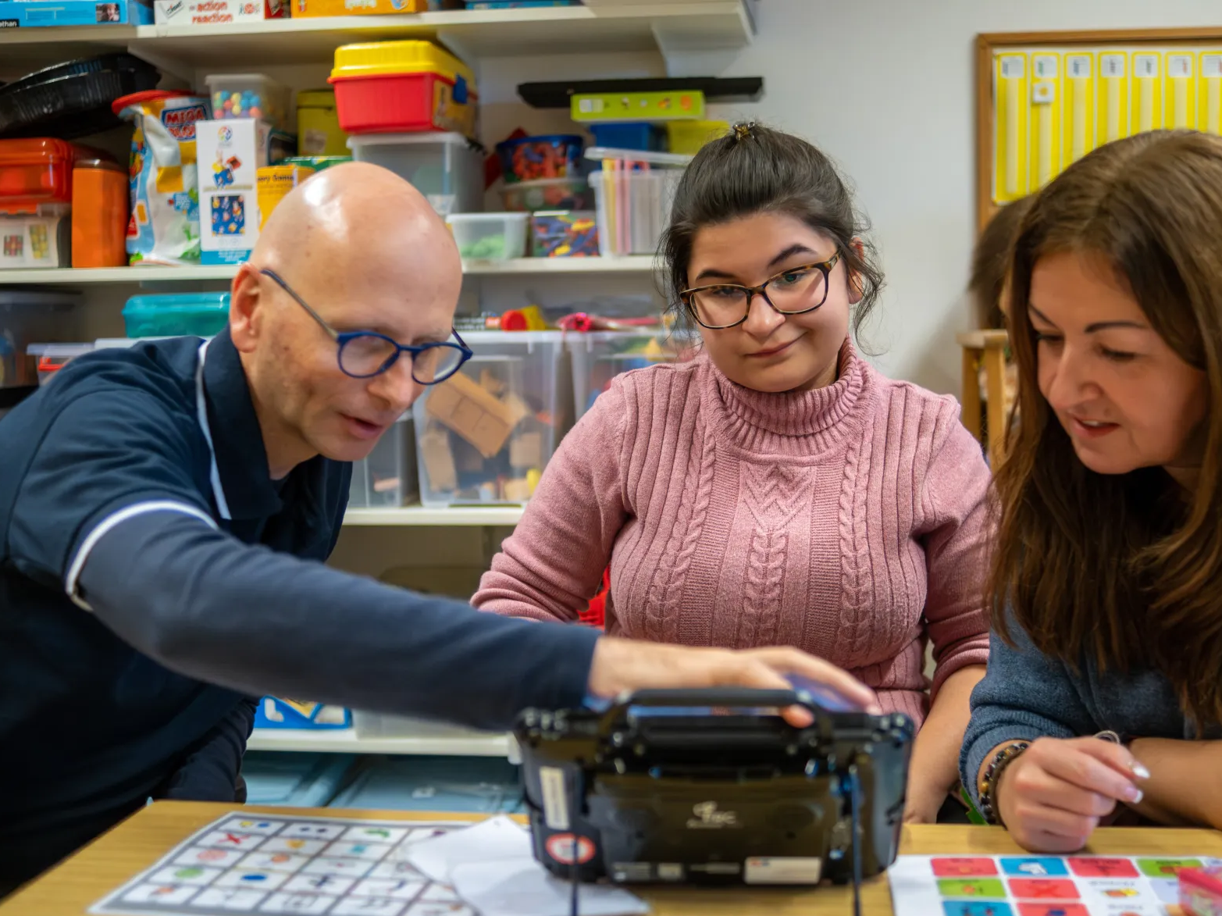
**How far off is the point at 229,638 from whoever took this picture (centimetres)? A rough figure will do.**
125 centimetres

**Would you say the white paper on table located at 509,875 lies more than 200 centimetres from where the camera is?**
No

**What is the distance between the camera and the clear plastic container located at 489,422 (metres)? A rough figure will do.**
2.48 metres

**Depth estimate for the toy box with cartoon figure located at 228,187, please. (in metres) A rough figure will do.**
2.52 metres

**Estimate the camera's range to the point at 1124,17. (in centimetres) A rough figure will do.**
255 centimetres

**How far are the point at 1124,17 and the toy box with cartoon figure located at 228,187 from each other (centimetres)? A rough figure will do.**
132 centimetres

